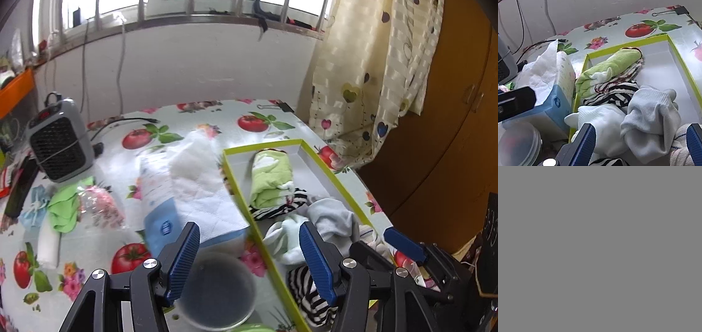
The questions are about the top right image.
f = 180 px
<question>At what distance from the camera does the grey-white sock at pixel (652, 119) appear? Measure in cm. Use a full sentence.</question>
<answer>The distance between the lens and the grey-white sock at pixel (652, 119) is 15.1 cm.</answer>
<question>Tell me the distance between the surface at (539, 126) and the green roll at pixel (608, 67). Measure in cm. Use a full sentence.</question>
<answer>In the real scene, the surface at (539, 126) and the green roll at pixel (608, 67) are separated by 11.5 cm, point to point.</answer>
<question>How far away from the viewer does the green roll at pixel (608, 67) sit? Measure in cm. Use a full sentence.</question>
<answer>In camera coordinates, the green roll at pixel (608, 67) has a depth of 21.8 cm.</answer>
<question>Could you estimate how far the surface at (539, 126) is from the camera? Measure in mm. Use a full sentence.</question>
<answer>The camera sees the surface at (539, 126) at a depth of 214 mm.</answer>
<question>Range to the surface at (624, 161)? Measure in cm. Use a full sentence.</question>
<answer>The surface at (624, 161) is at a depth of 17.2 cm.</answer>
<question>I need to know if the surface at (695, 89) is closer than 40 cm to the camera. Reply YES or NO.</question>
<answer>YES</answer>
